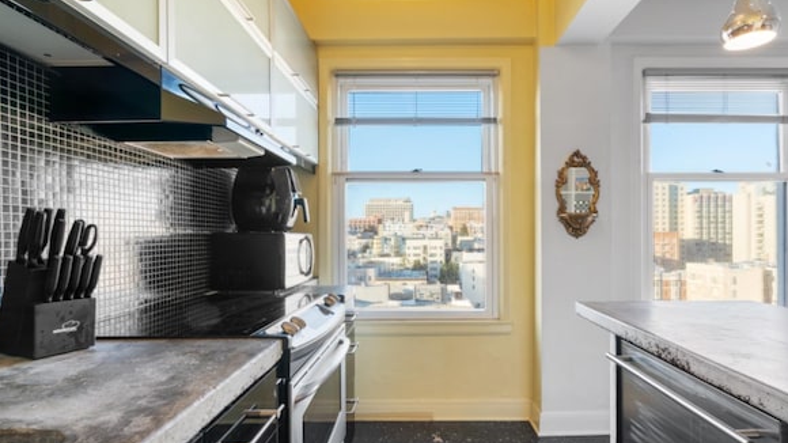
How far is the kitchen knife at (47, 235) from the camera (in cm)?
97.8
